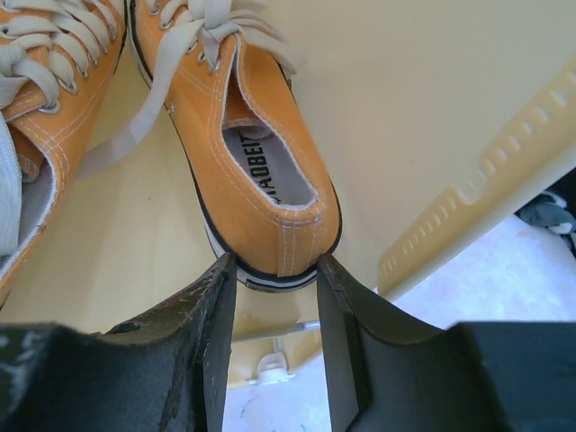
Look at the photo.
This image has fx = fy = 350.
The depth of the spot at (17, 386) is 3.1 centimetres.
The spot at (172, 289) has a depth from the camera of 17.4 centimetres.
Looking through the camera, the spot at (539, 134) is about 7.3 centimetres away.
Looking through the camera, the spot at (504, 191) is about 8.2 centimetres away.
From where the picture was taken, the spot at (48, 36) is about 15.3 centimetres away.
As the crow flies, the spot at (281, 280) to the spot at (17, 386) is 11.3 centimetres.
